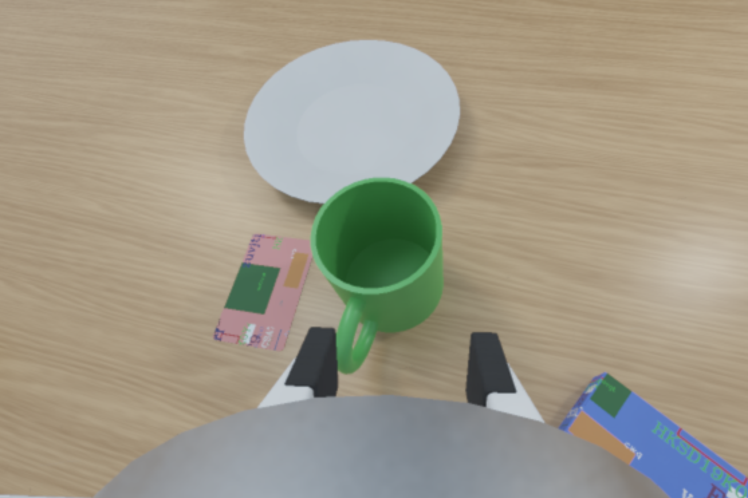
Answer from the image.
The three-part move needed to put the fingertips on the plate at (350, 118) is 0.056 meters to the left, 0.044 meters up and 0.289 meters forward.
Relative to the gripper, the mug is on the left.
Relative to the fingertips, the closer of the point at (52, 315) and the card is the card.
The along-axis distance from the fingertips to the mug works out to 0.186 meters.
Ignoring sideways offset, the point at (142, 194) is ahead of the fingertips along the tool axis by 0.247 meters.
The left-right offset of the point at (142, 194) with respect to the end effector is 0.234 meters to the left.
